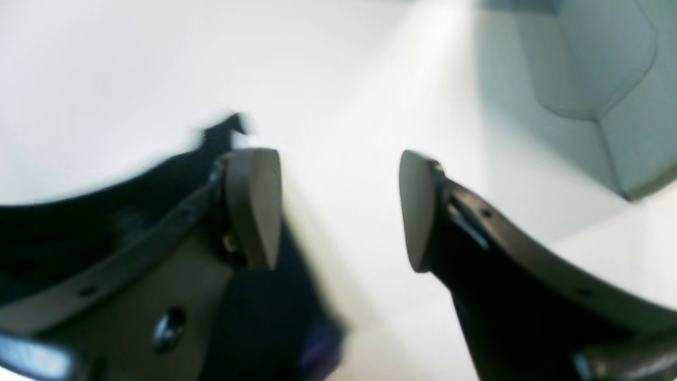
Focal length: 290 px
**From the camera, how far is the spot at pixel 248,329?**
20.8 centimetres.

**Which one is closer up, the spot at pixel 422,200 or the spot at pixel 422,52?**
The spot at pixel 422,200.

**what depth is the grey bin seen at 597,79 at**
33.7 centimetres.

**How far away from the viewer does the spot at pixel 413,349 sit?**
20.8 centimetres.

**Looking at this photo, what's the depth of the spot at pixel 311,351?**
20.4 centimetres.

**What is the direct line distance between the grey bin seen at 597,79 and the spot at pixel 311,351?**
42.7 centimetres.

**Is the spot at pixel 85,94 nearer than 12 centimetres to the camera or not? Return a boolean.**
False

